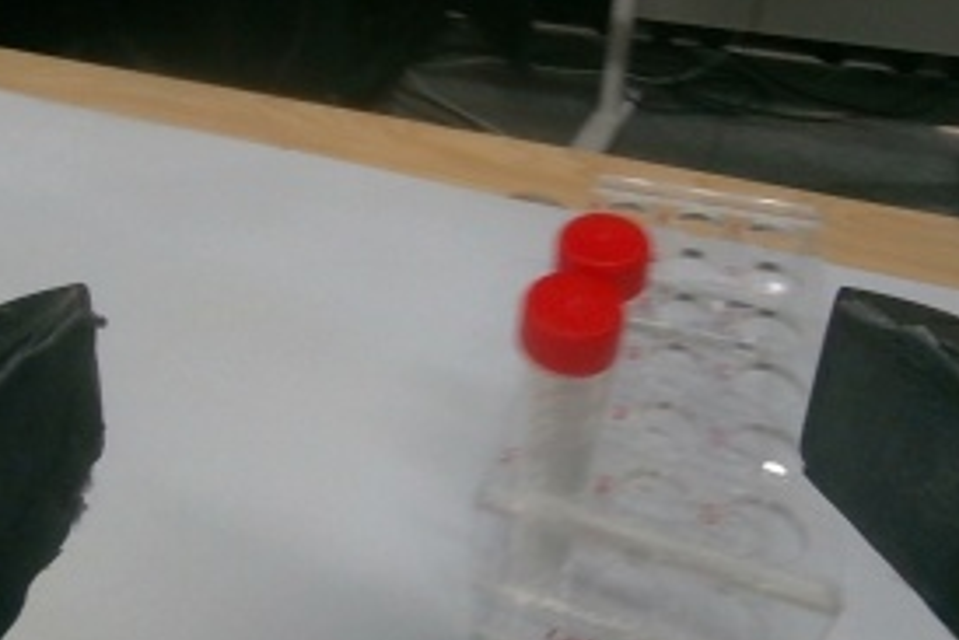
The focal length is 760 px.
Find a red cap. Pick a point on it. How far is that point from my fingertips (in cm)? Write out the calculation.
Where the fingertips would meet: at (433, 319), depth ≈ 11.2 cm
Red cap: at (572, 306), depth ≈ 15.0 cm
Forward = object depth - fingertip depth = 15.0 - 11.2 = 3.8 cm
Right of the fingertips ≈ 3.1 cm
Down from the fingertips ≈ 0.0 cm
Distance = sqrt(forward^2 + right^2 + down^2) = sqrt(3.8^2 + 3.1^2 + 0.0^2) = 4.9 cm
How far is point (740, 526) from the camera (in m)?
0.167
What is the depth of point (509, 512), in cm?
18.1
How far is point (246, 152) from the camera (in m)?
0.469
